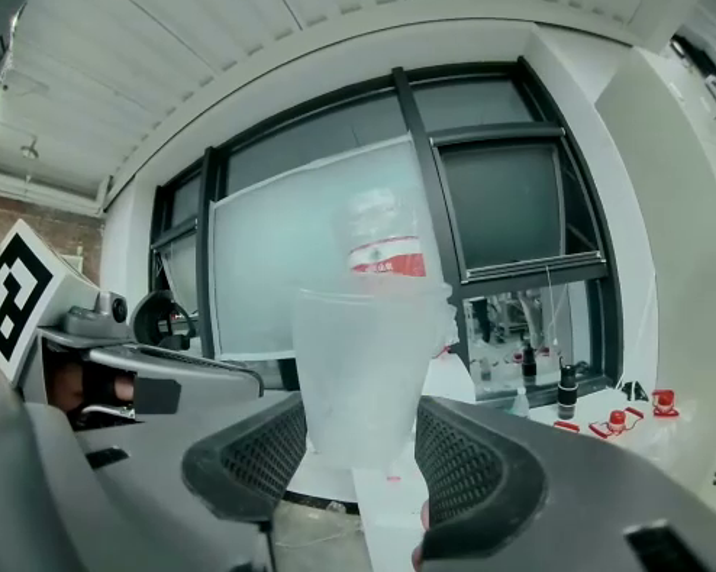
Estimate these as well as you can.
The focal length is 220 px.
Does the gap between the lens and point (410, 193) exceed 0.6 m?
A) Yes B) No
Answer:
A) Yes
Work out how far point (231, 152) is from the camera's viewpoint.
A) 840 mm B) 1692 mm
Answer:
B) 1692 mm
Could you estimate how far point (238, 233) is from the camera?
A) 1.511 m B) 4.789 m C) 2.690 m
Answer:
A) 1.511 m
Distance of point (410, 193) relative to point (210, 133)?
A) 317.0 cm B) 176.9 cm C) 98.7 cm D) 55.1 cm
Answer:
B) 176.9 cm
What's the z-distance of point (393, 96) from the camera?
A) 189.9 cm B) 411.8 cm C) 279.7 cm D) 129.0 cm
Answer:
D) 129.0 cm
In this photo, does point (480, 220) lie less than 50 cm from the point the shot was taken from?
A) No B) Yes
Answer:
A) No
